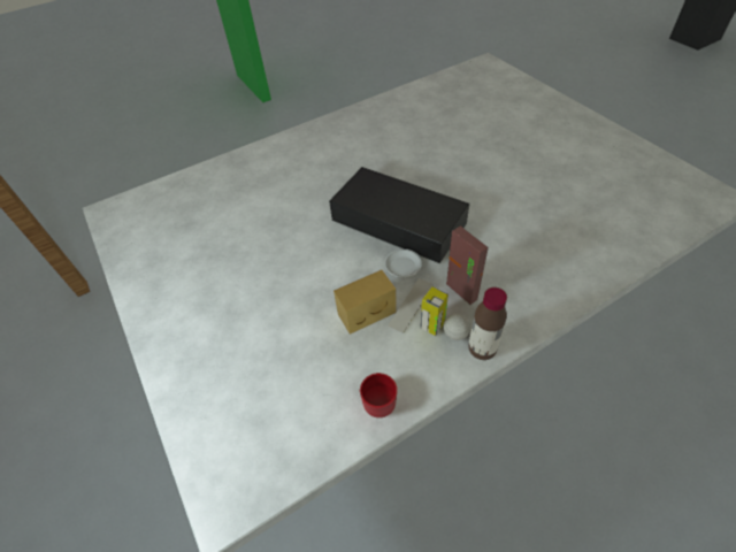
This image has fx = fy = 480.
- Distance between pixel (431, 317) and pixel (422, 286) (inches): 4
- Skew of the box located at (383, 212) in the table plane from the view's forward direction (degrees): 55
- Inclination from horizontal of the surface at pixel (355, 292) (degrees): 0
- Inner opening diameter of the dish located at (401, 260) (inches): 2
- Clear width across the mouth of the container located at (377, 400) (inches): 2
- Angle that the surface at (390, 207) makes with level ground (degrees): 0
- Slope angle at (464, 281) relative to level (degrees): 90
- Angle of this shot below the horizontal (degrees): 50
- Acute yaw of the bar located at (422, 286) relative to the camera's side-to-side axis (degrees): 60
